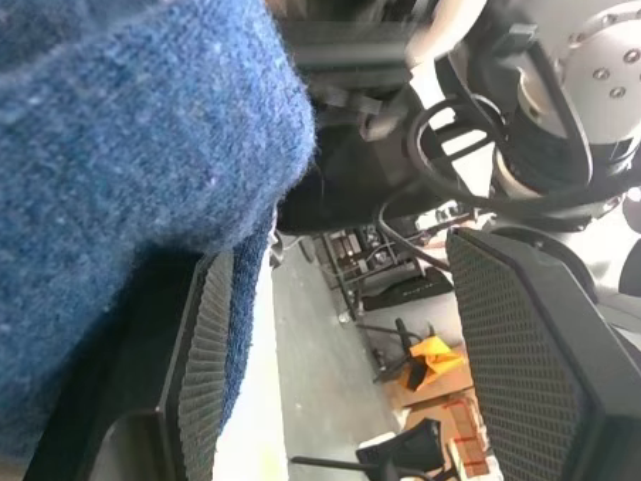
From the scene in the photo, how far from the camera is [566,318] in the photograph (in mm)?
70

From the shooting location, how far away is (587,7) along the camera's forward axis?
17.7cm

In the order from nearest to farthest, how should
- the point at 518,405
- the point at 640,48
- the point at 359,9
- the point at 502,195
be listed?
the point at 518,405 < the point at 359,9 < the point at 640,48 < the point at 502,195

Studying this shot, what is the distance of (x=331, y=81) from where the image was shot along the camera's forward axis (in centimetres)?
14.5

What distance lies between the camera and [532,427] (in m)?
0.072

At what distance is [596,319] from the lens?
2.76 inches

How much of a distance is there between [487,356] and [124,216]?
59 mm

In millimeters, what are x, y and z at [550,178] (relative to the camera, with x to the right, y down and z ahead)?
(100, -28, 248)

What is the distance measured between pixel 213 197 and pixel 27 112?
22mm

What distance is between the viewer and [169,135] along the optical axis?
2.22 inches

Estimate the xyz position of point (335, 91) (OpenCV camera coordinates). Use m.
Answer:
(0.004, -0.041, 0.152)

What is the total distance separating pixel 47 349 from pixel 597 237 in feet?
0.917

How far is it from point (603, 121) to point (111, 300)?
0.193 m

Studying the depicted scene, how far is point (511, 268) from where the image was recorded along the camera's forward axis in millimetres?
79

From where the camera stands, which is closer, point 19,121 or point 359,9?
point 19,121

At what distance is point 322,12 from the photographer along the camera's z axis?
0.457 ft

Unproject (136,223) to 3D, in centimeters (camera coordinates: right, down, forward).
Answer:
(-2.0, -0.2, 5.9)

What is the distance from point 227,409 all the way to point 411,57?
0.100 metres

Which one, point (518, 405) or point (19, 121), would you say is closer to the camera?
point (19, 121)

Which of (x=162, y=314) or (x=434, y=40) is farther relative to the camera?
(x=434, y=40)

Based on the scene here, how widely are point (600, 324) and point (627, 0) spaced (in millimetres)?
149

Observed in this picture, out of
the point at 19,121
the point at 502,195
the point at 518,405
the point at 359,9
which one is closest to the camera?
the point at 19,121

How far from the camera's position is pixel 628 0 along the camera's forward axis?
0.572 feet
